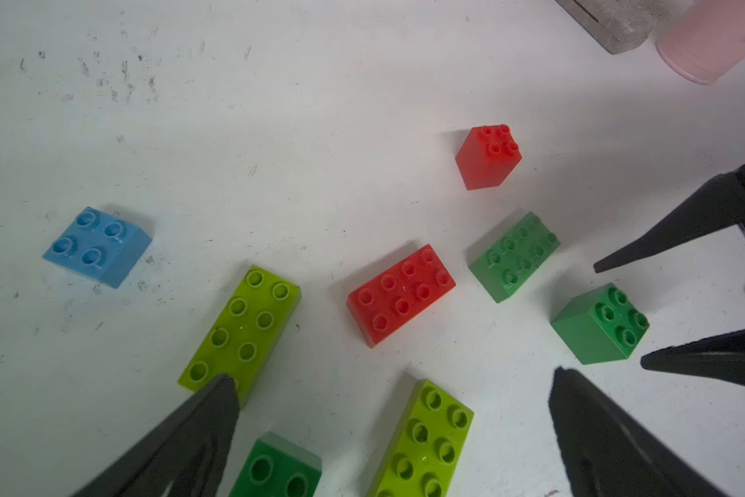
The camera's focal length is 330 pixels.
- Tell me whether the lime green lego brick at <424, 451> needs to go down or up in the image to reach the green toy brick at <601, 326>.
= up
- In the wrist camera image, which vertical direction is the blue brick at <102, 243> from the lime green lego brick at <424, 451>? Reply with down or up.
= up
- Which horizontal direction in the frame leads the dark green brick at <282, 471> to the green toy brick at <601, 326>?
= right
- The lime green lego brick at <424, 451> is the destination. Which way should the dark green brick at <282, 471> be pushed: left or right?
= right
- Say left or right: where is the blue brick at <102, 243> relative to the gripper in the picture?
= left
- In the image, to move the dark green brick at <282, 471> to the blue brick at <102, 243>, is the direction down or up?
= up
